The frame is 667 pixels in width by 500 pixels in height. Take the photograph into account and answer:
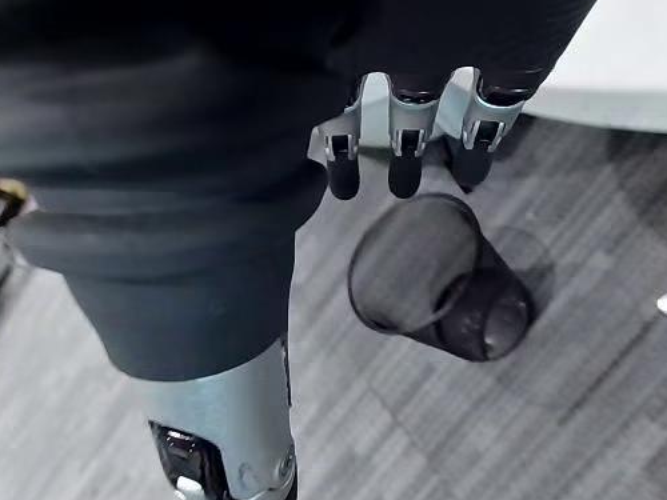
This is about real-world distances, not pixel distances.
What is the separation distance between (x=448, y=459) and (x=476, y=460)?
52 mm

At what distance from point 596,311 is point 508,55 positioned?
27.99 inches

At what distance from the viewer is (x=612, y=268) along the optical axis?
2.127 ft

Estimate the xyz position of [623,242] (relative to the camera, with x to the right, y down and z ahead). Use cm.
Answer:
(48.2, -1.4, 65.5)

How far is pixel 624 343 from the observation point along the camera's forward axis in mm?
588

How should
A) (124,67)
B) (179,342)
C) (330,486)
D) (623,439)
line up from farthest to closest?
(330,486)
(623,439)
(179,342)
(124,67)

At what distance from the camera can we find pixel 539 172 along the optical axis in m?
0.84

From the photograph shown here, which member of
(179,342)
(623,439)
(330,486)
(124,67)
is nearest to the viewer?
(124,67)

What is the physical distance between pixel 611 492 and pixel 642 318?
0.25 m

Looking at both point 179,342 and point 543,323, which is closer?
point 179,342

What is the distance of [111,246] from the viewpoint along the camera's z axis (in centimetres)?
5.3

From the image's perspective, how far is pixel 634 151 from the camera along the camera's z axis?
0.71 metres

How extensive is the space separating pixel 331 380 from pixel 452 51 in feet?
3.31

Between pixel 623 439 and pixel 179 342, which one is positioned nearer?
pixel 179 342

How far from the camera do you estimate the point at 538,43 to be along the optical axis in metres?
0.06

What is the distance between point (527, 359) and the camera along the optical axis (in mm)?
682

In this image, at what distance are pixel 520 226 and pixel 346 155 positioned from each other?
0.74 meters

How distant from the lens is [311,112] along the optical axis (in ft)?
0.17

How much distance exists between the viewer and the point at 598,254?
0.68 m

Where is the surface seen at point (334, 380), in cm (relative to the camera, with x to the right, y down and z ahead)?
(0.2, 32.8, 99.4)

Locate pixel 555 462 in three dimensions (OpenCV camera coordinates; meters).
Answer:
(0.337, 0.321, 0.583)

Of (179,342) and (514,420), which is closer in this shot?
(179,342)

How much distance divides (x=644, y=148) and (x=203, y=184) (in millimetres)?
877
